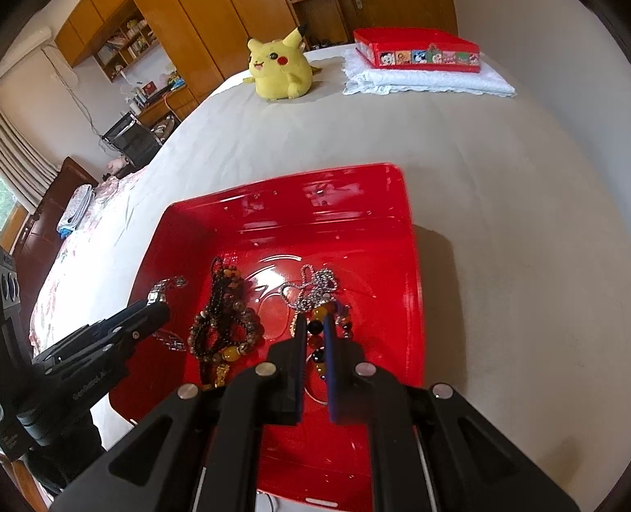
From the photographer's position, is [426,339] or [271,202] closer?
[426,339]

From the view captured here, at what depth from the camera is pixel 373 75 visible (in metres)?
0.36

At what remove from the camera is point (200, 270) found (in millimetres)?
272

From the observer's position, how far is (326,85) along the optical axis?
1.490 ft

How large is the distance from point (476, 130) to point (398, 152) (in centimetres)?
13.5

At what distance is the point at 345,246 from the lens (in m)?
0.23

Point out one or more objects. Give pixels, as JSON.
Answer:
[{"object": "beaded bracelet", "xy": [318, 335]}]

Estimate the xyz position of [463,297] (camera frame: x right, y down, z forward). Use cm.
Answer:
(11.9, 3.3, 17.5)

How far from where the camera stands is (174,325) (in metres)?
0.23

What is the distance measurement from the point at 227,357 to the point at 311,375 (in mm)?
77

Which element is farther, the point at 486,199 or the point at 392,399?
the point at 486,199

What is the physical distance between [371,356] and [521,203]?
224mm

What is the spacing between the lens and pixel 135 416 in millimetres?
155

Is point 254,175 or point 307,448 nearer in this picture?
point 307,448

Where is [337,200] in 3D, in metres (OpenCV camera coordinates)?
(0.019, -0.050, 0.219)

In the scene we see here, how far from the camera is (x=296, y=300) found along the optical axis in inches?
8.56

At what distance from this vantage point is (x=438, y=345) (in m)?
0.16

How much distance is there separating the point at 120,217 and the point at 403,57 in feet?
2.27
